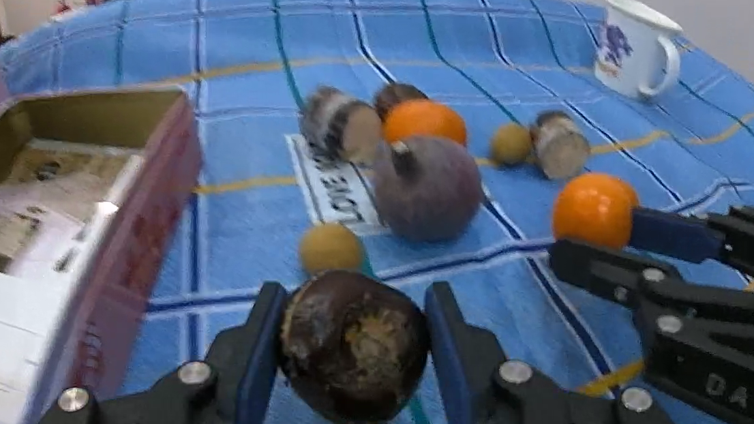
- In a left-right mirrored copy of the photo, which side of the purple fruit at column 429, row 194 is the white mug on, right or left?
- left
- If the image were flipped vertically, which would be further left, the white mug or the purple fruit at column 429, row 194?
- the purple fruit
- After exchanging the positions of the purple fruit at column 429, row 194 and the white mug, would the camera see the white mug as the more distant of the two?
- no
- Suppose a haze effect is added that grows stronger toward the bottom of the picture; which of the dark brown round fruit at column 354, row 339 or the white mug looks hazier?
- the dark brown round fruit
- If the white mug and the dark brown round fruit at column 354, row 339 were slid sideways until both sat on one line of sight from the camera, which would be hidden behind the other, the white mug or the dark brown round fruit at column 354, row 339?
- the white mug
